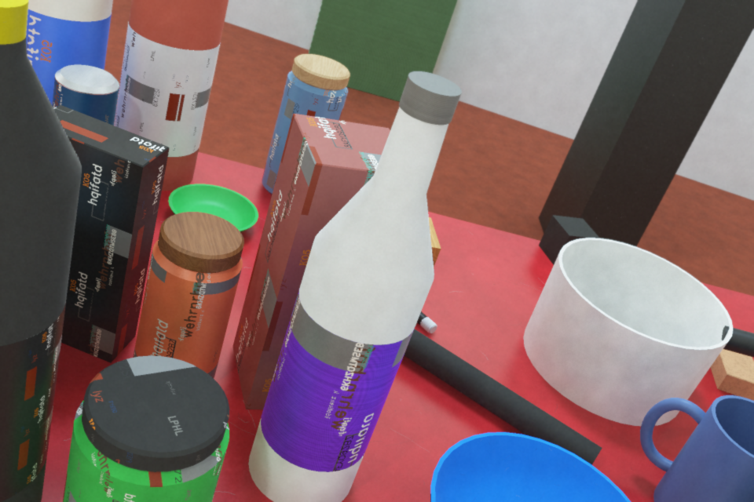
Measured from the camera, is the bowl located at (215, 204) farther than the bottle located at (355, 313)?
yes

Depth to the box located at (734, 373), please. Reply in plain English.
The box located at (734, 373) sits about 84.0 centimeters away.

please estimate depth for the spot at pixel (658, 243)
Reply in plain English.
326.0 centimeters.

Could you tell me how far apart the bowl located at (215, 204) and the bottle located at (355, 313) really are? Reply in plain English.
Looks like 41.7 centimeters.

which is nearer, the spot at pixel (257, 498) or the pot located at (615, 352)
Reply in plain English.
That's the spot at pixel (257, 498).

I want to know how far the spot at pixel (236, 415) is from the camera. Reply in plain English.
Roughly 62.0 centimeters from the viewpoint.

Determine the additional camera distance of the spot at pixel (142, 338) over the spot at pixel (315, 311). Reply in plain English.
10.8 centimeters farther.

